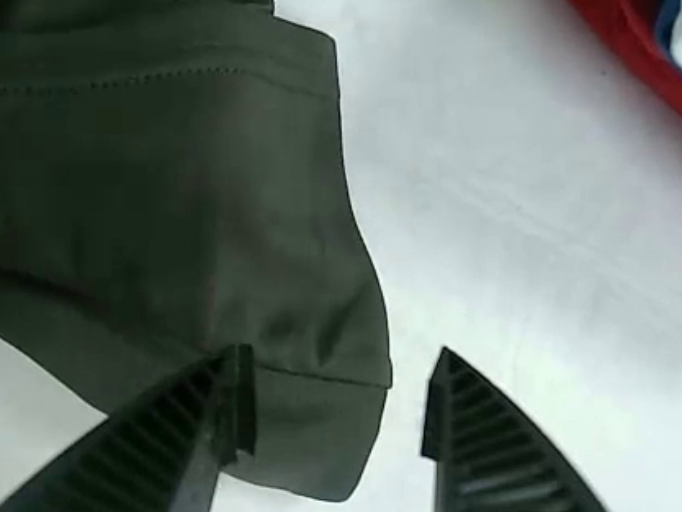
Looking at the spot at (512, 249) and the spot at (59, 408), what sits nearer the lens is the spot at (59, 408).
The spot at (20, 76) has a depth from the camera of 17.6cm.
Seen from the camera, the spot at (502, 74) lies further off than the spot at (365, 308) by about 3.6cm.
